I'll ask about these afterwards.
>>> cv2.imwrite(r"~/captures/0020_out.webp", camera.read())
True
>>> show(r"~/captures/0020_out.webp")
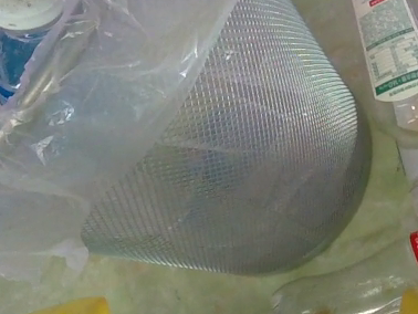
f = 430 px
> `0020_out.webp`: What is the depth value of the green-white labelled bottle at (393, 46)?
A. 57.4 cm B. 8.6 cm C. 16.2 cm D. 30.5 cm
D
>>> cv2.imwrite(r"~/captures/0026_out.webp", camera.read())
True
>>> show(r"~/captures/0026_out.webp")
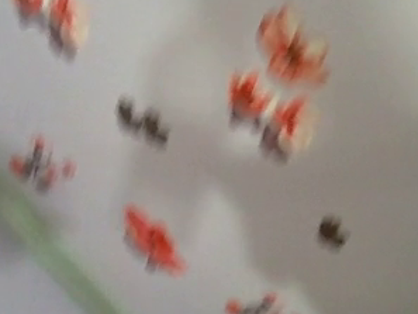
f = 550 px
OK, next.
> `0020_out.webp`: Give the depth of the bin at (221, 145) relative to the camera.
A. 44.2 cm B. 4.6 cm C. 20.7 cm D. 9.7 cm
C
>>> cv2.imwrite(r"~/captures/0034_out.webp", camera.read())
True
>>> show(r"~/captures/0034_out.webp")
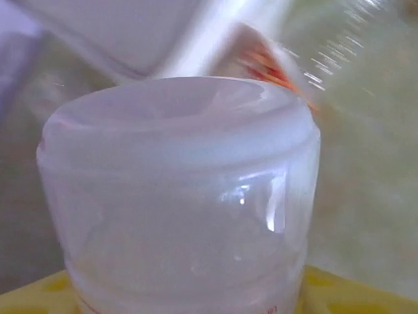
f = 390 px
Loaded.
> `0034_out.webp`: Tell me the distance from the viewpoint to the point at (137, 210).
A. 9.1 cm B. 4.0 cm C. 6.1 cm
C
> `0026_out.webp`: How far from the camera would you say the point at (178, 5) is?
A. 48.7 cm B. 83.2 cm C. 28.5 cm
A
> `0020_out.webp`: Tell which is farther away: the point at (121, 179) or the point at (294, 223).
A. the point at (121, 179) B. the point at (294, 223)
B
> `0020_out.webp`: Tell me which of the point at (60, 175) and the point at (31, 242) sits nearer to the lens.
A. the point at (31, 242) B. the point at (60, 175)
B
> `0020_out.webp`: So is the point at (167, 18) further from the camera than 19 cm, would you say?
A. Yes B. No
B
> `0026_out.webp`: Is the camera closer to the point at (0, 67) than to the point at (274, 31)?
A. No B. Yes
A
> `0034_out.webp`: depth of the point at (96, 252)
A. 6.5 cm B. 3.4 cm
A
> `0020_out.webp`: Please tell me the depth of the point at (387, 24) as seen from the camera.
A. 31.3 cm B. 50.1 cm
A
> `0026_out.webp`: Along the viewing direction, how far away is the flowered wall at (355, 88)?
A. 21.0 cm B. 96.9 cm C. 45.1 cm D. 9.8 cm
C
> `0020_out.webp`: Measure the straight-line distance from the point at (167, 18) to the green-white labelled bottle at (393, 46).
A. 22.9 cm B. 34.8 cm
A
